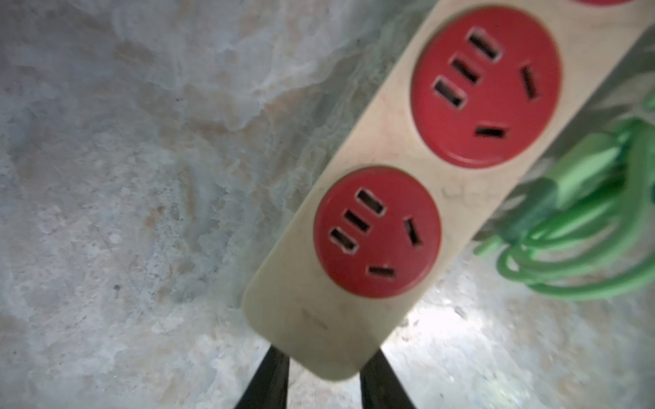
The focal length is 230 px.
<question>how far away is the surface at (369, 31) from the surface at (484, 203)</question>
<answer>69 mm</answer>
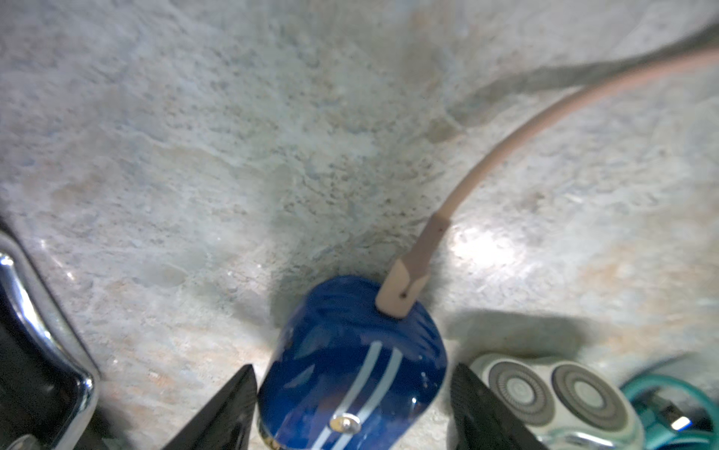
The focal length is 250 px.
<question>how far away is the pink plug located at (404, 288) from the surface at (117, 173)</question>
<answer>98 mm</answer>
